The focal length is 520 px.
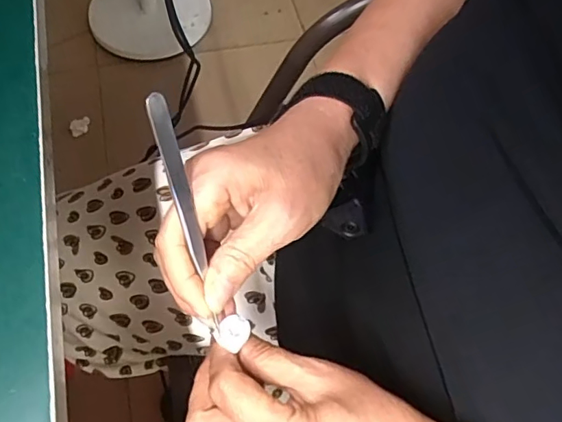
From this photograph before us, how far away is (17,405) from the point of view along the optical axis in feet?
0.59

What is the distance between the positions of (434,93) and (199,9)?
953 mm

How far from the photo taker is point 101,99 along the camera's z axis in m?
1.04

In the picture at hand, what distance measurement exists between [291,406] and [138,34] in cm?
100.6

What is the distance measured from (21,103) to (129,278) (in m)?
0.25

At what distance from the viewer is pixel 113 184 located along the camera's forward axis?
499mm

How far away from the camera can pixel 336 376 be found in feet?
0.90

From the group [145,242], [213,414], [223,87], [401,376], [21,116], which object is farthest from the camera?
[223,87]

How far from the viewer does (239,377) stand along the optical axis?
26.0cm

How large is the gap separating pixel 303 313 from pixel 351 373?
12.3 cm

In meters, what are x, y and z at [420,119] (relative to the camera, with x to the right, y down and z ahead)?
(0.074, -0.050, 0.305)

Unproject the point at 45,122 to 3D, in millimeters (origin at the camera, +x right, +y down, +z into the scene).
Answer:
(-116, -44, 242)

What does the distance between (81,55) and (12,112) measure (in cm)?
89.7

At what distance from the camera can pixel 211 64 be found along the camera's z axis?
45.45 inches

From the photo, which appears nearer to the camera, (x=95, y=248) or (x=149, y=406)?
(x=95, y=248)

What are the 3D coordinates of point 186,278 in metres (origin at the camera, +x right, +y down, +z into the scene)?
(-0.047, 0.034, 0.256)

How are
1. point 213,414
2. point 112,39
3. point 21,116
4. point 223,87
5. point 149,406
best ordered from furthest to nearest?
point 223,87 → point 112,39 → point 149,406 → point 213,414 → point 21,116

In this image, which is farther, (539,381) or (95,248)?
(95,248)

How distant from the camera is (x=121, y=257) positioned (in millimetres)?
467

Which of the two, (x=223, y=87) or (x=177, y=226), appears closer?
(x=177, y=226)

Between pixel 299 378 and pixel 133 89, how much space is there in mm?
908

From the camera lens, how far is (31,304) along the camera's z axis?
200mm

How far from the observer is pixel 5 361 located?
18.7 centimetres
